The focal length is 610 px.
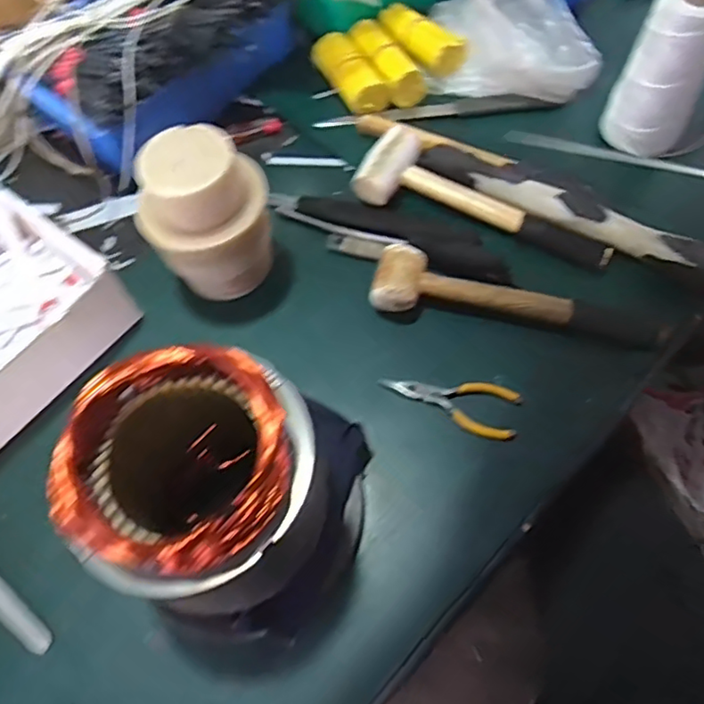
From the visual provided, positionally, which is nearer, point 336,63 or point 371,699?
point 371,699

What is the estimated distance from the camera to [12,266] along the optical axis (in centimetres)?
61.0

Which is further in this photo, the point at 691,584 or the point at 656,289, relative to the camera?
the point at 691,584

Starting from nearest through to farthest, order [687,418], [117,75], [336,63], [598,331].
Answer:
[598,331] → [117,75] → [336,63] → [687,418]

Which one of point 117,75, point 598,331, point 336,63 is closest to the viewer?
point 598,331

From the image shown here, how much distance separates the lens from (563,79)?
0.69m

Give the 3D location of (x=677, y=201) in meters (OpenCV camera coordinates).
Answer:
(0.327, -0.151, 0.609)

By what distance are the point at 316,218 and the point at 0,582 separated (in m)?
0.44

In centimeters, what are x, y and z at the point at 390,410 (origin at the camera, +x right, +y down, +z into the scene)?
(3.5, 5.3, 54.6)

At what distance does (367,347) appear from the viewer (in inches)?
22.75

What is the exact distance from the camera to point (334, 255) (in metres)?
0.63

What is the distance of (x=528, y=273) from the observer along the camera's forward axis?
603 mm

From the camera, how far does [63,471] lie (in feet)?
1.16

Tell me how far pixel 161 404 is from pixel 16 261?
0.972 feet

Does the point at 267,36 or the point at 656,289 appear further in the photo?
the point at 267,36

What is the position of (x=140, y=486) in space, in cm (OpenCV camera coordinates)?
(-15.2, 9.6, 43.6)

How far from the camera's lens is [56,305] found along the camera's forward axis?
0.60 metres

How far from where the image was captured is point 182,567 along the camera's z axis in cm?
33.8

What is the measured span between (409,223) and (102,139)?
0.35 metres

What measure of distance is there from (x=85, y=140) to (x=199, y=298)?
21.3cm

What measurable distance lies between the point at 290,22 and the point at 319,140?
17.8cm

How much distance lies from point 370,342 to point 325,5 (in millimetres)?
452

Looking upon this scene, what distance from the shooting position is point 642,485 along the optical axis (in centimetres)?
77.0
